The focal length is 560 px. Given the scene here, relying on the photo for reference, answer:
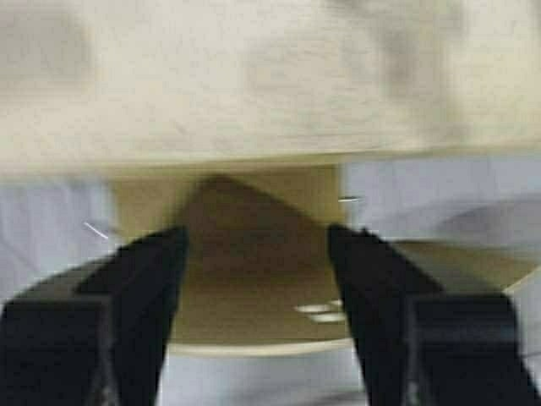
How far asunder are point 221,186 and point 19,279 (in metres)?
0.54

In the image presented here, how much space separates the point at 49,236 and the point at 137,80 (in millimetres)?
712

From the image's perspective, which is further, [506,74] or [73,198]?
[73,198]

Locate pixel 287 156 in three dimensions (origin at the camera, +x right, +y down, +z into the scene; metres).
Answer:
(0.015, -0.061, 0.550)

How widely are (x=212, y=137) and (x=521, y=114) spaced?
34.3 centimetres

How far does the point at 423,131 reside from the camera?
1.926 ft

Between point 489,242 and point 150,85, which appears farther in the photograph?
point 489,242

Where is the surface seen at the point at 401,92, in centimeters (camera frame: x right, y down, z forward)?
(13.4, -13.1, 58.2)

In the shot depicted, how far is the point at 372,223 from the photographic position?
1.31m

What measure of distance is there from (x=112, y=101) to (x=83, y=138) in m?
0.04

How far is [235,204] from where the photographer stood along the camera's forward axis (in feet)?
2.70

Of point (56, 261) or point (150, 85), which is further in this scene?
point (56, 261)

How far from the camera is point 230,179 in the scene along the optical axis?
2.721 ft

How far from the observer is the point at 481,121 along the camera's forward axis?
1.983ft

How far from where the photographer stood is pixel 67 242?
113.8 cm

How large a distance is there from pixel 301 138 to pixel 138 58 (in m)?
0.17

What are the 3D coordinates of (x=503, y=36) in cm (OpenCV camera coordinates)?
(25.4, -20.0, 61.7)

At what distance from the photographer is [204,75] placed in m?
0.53

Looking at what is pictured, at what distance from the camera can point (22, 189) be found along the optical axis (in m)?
1.12

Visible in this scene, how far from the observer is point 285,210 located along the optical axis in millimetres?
842

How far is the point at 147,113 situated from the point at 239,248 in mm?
324
